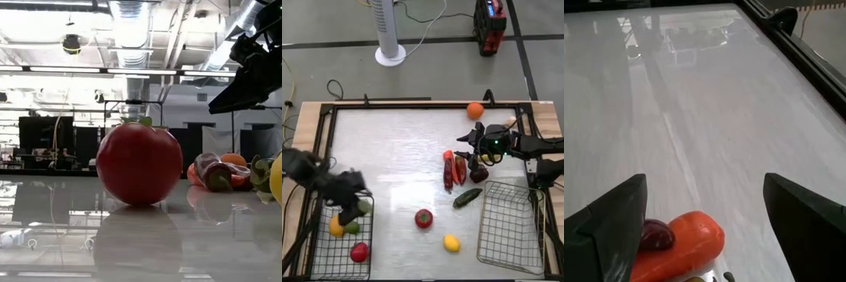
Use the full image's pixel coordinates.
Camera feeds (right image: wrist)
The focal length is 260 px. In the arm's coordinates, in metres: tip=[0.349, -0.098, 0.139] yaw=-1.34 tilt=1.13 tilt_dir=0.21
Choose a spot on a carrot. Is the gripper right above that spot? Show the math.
Carrot: pixel (683, 240)
Spot straight below the gripper: (689, 275)
Error right in the image ≈ -0.006 m
Error up in the image ≈ 0.020 m
Image right, in the arm's axes = (cos(yaw), sin(yaw)) = (cos(-1.34), sin(-1.34)) = (0.229, -0.973)
Image up, in the arm's axes = (-sin(yaw), cos(yaw)) = (0.973, 0.229)
Move = error right · image right + error up · image up = -0.006 · (0.229, -0.973) + 0.020 · (0.973, 0.229) = (0.018, 0.010) m
Target = tip + move = (0.349, -0.098) + (0.018, 0.010) = (0.367, -0.088) m
Distance to move = √(0.018² + 0.010²) = 0.021 m
Lined up (within 0.02 m)? 0.021 ≥ 0.02, so no
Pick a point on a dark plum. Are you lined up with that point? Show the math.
Dark plum: pixel (656, 233)
Spot straight below the gripper: (689, 275)
Error right in the image ≈ -0.025 m
Error up in the image ≈ 0.018 m
Image right, in the arm's axes = (cos(yaw), sin(yaw)) = (cos(-1.34), sin(-1.34)) = (0.229, -0.973)
Image up, in the arm's axes = (-sin(yaw), cos(yaw)) = (0.973, 0.229)
Move = error right · image right + error up · image up = -0.025 · (0.229, -0.973) + 0.018 · (0.973, 0.229) = (0.012, 0.028) m
Target = tip + move = (0.349, -0.098) + (0.012, 0.028) = (0.361, -0.070) m
Distance to move = √(0.012² + 0.028²) = 0.030 m
Lined up (within 0.02 m)? 0.030 ≥ 0.02, so no
